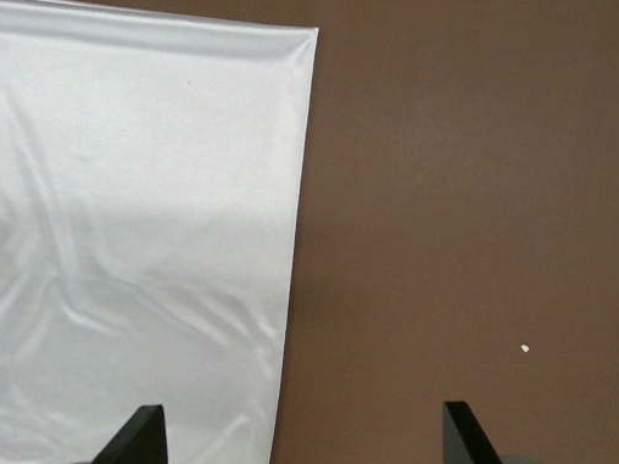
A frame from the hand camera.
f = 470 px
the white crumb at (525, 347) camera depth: 57.2cm.
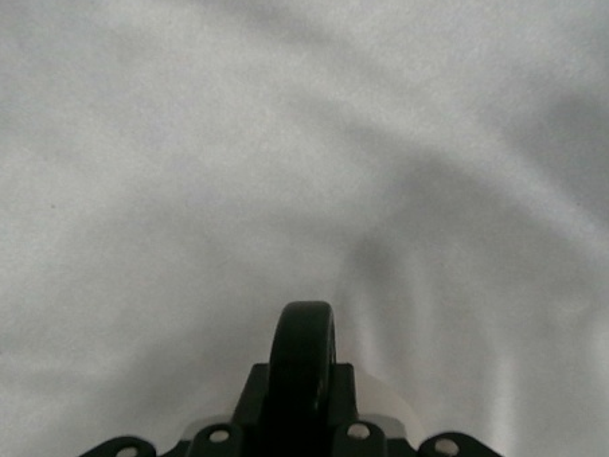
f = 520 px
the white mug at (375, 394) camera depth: 19.0cm.
